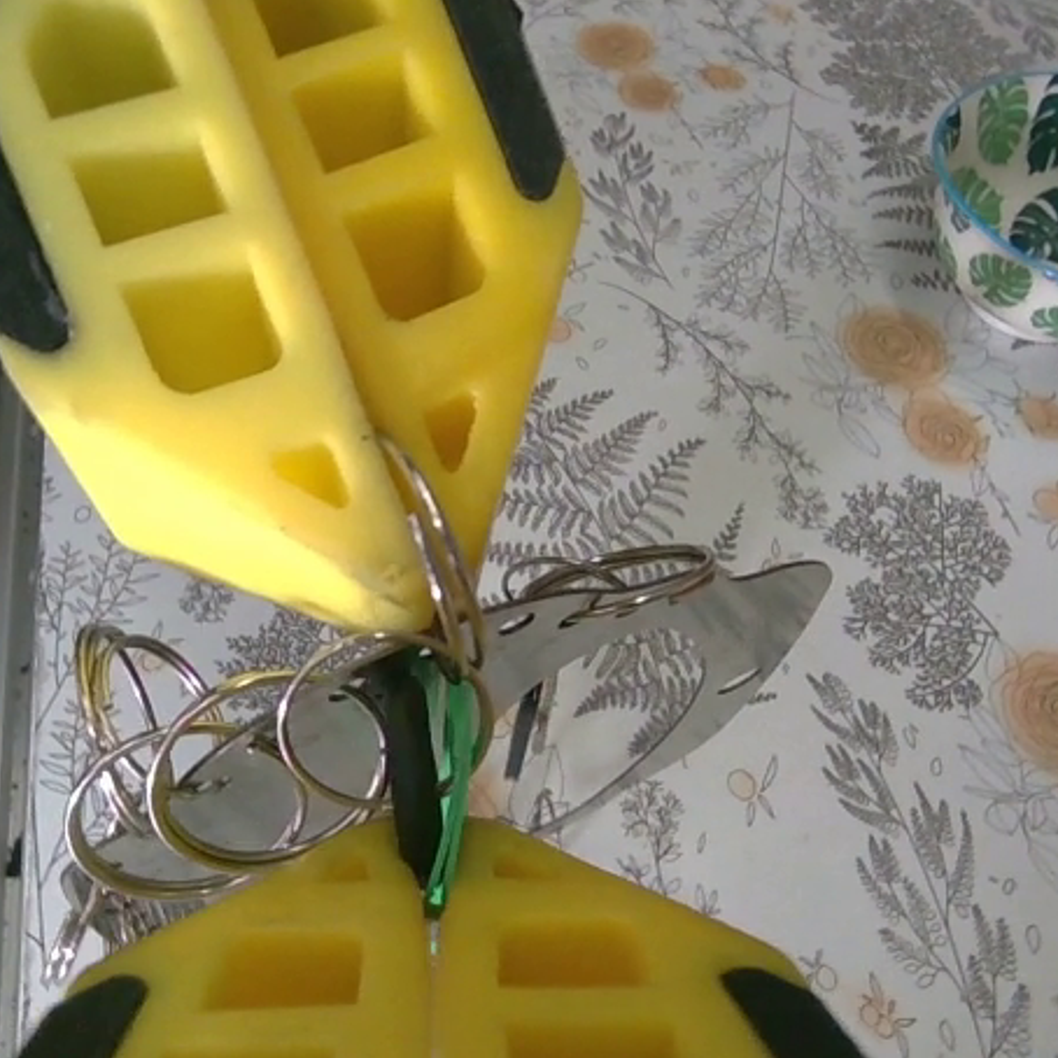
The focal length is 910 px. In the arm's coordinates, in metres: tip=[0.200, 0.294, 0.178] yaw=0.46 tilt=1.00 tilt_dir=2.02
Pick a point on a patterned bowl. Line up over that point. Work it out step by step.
Patterned bowl: pixel (1047, 154)
Going straight down, the gripper lands at: (430, 872)
Offset right in the picture ≈ 0.254 m
Offset up in the picture ≈ 0.293 m
Picture right, in the arm's axes = (cos(yaw), sin(yaw)) = (cos(0.46), sin(0.46)) = (0.896, 0.444)
Picture up, in the arm's axes = (-sin(yaw), cos(yaw)) = (-0.444, 0.896)
Move = offset right × picture right + offset up × picture up = 0.254 × (0.896, 0.444) + 0.293 × (-0.444, 0.896) = (0.097, 0.375) m
New position = tip + move = (0.200, 0.294) + (0.097, 0.375) = (0.297, 0.669) m
Distance to move = √(0.097² + 0.375²) = 0.387 m
Lined up already (within 0.02 m)? 0.387 ≥ 0.02, so no
